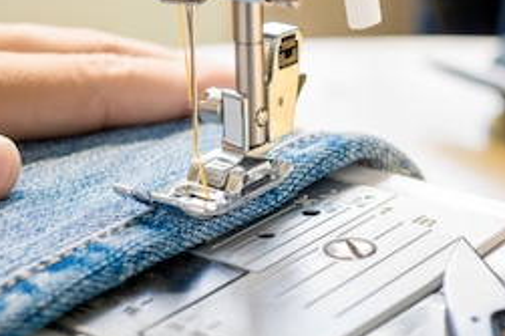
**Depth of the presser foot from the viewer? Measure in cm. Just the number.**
37.9

